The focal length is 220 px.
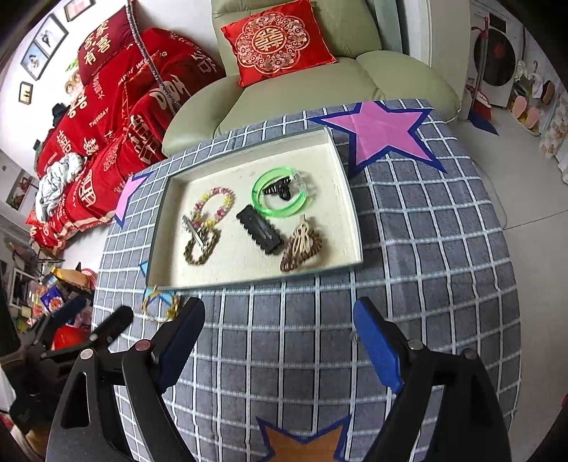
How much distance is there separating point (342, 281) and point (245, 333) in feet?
0.417

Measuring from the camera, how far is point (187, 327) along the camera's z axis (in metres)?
0.095

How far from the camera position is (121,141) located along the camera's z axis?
0.883 metres

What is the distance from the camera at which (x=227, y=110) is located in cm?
65.8

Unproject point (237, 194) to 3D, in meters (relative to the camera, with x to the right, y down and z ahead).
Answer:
(-0.061, -0.072, 0.320)

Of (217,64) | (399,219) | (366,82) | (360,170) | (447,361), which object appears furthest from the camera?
(217,64)

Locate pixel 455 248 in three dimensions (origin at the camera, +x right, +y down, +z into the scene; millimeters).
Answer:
(211, 7, 198)

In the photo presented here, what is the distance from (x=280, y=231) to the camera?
27.4 centimetres

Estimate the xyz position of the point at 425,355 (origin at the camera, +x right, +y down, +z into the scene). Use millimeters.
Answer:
(61, 47, 66)

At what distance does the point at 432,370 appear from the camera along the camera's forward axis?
0.058 meters

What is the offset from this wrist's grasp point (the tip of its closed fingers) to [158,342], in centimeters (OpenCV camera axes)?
(-5.3, 0.7, -5.2)

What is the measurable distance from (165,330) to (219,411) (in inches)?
8.23

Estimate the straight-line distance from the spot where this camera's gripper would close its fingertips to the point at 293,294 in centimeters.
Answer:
11.5

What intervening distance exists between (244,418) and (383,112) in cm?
51.4

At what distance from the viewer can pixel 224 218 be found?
1.014 ft

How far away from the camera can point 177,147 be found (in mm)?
633

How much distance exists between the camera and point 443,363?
6.1cm

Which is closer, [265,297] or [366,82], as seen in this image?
[265,297]

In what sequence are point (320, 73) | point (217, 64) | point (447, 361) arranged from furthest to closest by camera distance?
point (217, 64) → point (320, 73) → point (447, 361)

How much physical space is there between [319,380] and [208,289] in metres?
0.171

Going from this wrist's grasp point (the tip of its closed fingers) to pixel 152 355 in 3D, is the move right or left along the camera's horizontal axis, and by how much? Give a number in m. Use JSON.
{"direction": "left", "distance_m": 0.053}

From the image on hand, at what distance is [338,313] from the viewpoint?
21.8cm

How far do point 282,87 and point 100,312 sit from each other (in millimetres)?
832

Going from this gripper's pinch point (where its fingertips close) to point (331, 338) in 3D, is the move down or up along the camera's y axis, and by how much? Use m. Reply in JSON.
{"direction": "down", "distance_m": 0.064}

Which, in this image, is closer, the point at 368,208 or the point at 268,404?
the point at 268,404

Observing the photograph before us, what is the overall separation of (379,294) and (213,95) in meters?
0.859

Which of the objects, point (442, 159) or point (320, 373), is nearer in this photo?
point (320, 373)
